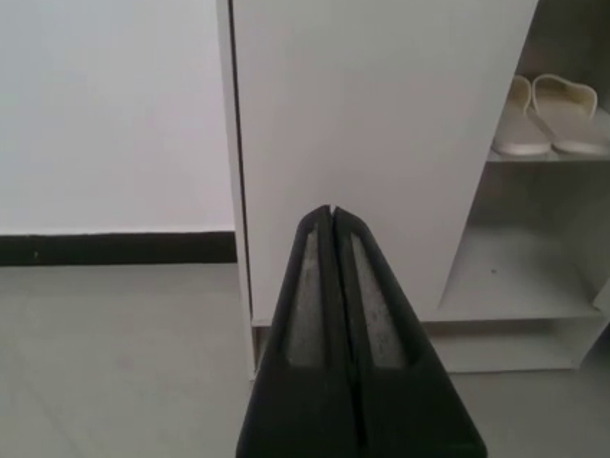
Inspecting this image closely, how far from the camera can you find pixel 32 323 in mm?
693

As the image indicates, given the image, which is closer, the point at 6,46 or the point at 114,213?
the point at 6,46

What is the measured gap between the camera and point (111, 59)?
0.585 metres

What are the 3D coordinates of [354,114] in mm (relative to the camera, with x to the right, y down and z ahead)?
(39, -92, 383)

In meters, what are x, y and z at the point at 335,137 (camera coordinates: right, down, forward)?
(0.025, -0.075, 0.394)

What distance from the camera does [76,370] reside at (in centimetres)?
63.9

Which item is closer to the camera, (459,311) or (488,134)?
(488,134)

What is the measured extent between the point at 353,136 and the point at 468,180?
121 millimetres

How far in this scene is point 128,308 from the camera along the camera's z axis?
71.7 centimetres

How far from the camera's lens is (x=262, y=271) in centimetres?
48.1

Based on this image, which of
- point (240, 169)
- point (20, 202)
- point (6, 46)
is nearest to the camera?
point (240, 169)

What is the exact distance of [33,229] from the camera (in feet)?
2.398

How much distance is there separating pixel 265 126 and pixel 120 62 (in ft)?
1.031

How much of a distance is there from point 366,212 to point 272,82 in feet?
0.504

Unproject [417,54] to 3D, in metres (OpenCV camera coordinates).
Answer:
(0.084, -0.130, 0.358)

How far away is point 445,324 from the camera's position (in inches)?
27.27

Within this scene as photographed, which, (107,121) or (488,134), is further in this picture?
(107,121)

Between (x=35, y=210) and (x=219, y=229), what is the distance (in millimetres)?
281

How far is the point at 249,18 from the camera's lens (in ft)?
1.075

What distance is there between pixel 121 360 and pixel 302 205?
39.5 centimetres

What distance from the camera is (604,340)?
0.719 metres

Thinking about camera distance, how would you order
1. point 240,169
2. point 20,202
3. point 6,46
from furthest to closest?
point 20,202 > point 6,46 > point 240,169

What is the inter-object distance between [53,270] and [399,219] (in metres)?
0.593
